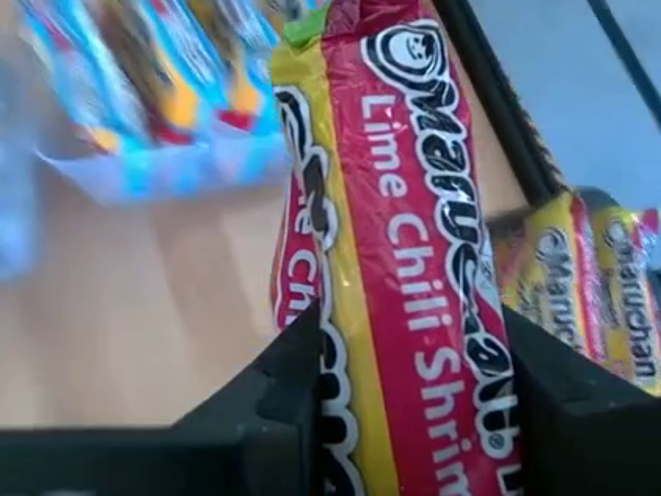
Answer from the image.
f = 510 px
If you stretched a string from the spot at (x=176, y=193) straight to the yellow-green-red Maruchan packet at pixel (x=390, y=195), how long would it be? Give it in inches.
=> around 11.7 inches
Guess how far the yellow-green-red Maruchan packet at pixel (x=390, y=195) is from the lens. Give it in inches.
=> around 2.9 inches
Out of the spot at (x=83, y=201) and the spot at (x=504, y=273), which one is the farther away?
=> the spot at (x=83, y=201)
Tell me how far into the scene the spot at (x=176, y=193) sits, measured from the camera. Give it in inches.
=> around 13.6 inches
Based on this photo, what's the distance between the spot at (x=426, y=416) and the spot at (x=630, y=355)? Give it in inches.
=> around 10.3 inches
